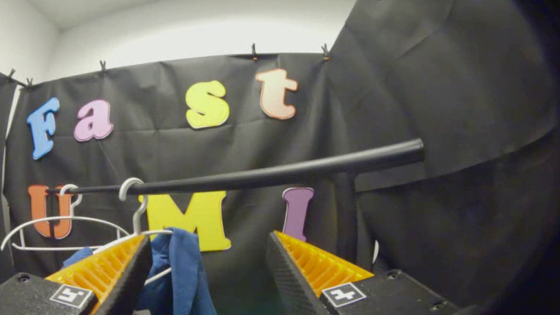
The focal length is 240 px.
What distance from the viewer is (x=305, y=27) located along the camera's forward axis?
75.09 inches

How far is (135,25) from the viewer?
170.4 centimetres

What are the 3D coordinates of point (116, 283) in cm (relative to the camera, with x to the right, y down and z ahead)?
(-7.2, 7.4, 7.8)

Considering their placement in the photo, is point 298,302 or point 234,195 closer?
point 298,302

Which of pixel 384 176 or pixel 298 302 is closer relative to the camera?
pixel 298 302

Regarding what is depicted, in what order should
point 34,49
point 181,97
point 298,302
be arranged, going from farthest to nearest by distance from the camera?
point 34,49 > point 181,97 > point 298,302

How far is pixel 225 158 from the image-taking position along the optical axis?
0.91 meters

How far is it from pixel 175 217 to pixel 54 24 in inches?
127.36

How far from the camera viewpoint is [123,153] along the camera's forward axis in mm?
789

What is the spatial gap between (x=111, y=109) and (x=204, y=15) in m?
1.68

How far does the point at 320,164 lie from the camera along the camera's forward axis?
0.19 m

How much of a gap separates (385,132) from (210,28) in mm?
1844

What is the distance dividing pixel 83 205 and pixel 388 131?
4.072ft

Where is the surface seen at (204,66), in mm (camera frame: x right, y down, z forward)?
(-354, -520, 1037)

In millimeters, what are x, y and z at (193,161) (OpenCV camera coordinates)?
(-337, 22, 870)

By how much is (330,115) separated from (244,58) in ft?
1.83

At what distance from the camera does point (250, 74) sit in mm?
1083

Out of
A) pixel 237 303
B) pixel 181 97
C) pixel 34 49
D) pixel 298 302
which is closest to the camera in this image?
pixel 298 302

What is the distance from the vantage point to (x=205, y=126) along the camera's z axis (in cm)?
92.9

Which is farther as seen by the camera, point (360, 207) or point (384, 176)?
point (360, 207)

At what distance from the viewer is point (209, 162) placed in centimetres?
88.8

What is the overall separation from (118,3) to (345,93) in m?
2.76

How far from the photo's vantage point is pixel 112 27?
1671 mm
